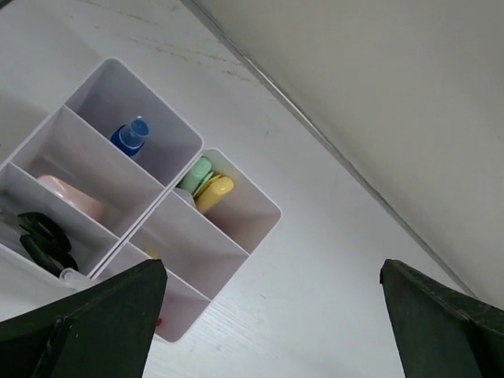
Tracing a straight line with your finger from the yellow highlighter seen at (220, 185) toward the blue-capped bottle seen at (129, 137), do you move left or right?
Answer:
left
If I tell someone standing where the camera is to look left of the blue-capped bottle seen at (129, 137) to find the yellow highlighter seen at (220, 185), is that correct advice?
Answer:
no
Which side of the green highlighter seen at (199, 171) is its far side from the gripper, right or left, as the camera sees it?
Answer:
left
